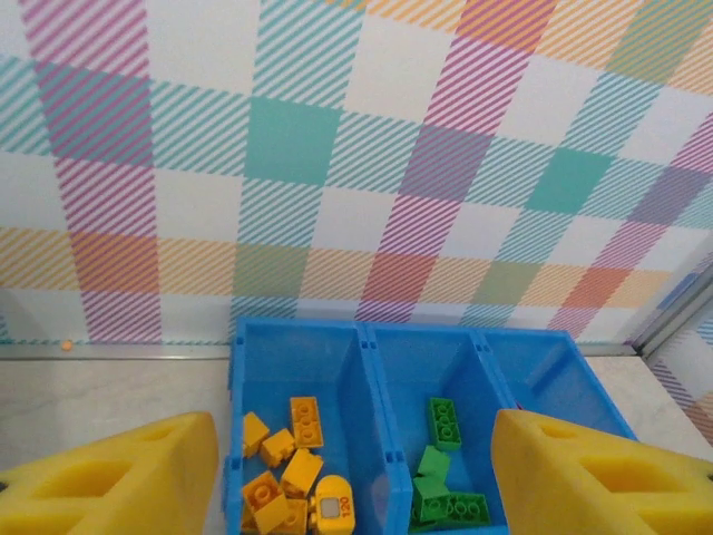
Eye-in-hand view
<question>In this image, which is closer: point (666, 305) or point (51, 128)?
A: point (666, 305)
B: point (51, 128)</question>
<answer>B: point (51, 128)</answer>
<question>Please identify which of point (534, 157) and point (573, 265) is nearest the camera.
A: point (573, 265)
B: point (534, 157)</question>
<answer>B: point (534, 157)</answer>
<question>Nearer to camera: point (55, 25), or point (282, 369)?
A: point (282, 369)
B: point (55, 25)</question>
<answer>B: point (55, 25)</answer>
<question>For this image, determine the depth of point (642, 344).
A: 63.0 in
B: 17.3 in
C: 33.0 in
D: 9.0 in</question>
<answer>C: 33.0 in</answer>
